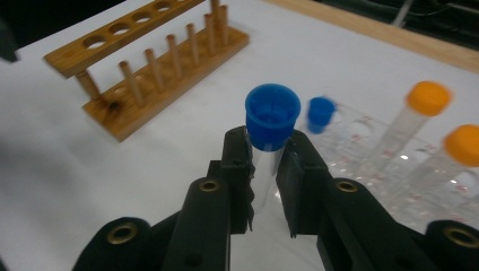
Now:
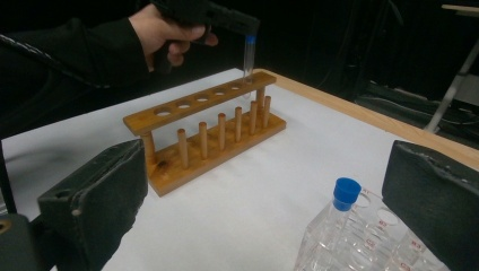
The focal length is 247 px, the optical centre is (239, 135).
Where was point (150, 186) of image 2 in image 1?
[106, 133]
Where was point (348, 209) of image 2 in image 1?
[323, 130]
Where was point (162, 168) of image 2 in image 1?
[114, 111]
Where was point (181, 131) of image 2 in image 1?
[123, 65]
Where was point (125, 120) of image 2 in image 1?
[48, 59]
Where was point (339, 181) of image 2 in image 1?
[313, 101]
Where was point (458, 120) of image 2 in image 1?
[423, 11]
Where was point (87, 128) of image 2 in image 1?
[10, 74]
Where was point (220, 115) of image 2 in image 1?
[169, 38]
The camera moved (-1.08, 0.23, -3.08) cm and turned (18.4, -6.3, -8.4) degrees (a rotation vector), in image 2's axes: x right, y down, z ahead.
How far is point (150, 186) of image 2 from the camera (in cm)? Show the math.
Match in image 1: (106, 133)
Lens distortion: small
Without the rotation = (106, 133) rotated by (-18.4, 6.3, 8.4) degrees = (131, 195)
Shift in x = 131 - 150 = -19 px
Pixels from centre = 131 - 239 = -108 px
Depth = (focal length * move right - pixels from centre * move ahead) / shift = (247 * (-1.08) - (-108) * (-3.08)) / (-19) = (-266.76 - 332.64) / (-19) = -599.4 / (-19) = 31.5 cm
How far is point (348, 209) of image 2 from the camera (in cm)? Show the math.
Match in image 1: (323, 130)
Lens distortion: small
Without the rotation = (323, 130) rotated by (-18.4, 6.3, 8.4) degrees = (354, 229)
Shift in y = 229 - 209 = 20 px
Pixels from centre = 229 - 135 = 94 px
Depth = (focal length * move down - pixels from centre * move ahead) / shift = (247 * 0.23 - 94 * (-3.08)) / 20 = (56.81 - (-289.52)) / 20 = 346.33 / 20 = 17.3 cm
